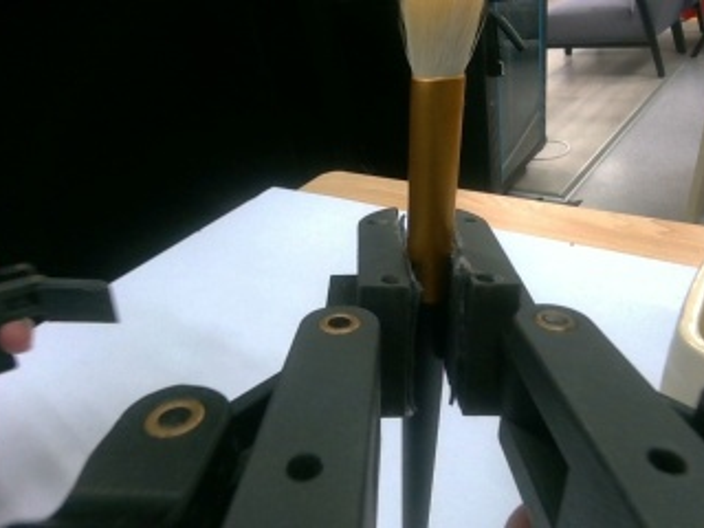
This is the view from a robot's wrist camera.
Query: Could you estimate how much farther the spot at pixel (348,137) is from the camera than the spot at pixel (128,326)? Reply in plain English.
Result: 1.17m behind.
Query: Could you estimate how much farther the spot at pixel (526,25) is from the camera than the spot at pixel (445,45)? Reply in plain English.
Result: 1.60m behind.
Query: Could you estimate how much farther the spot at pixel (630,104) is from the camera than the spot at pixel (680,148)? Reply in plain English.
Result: 0.52m behind.
